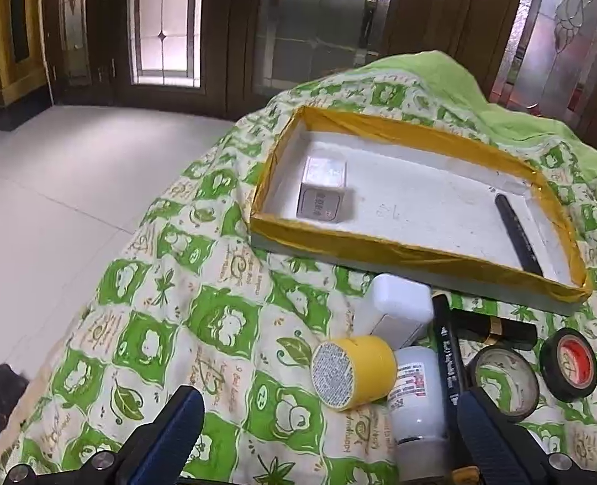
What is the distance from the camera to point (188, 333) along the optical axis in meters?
0.182

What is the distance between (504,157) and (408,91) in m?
0.159

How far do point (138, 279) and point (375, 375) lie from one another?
167mm

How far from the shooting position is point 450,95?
0.451 metres

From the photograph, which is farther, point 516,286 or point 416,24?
point 416,24

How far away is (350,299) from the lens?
0.763 ft

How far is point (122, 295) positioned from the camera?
0.208m

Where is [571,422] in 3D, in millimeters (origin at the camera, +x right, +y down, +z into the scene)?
(199, 124, 160)

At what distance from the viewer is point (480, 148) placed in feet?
1.114

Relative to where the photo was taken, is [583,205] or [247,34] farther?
[247,34]

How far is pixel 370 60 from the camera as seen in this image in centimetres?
112.8

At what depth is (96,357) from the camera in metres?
0.177

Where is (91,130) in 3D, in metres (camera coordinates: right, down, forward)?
(-1.105, -0.634, 1.506)

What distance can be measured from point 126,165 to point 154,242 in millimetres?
1201

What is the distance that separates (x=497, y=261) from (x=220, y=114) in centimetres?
151.9

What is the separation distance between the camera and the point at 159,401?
0.520 ft

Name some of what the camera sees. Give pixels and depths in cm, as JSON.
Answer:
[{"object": "black marker pen", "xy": [518, 233], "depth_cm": 28.6}, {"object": "green-and-cream quilted cloth", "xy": [225, 321], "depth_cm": 19.8}, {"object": "small silvery cardboard box", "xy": [325, 188], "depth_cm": 25.8}]

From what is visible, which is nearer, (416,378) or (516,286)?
(416,378)
